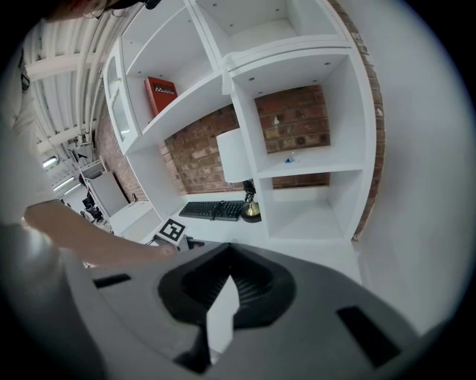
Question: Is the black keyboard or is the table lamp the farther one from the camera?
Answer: I think the black keyboard.

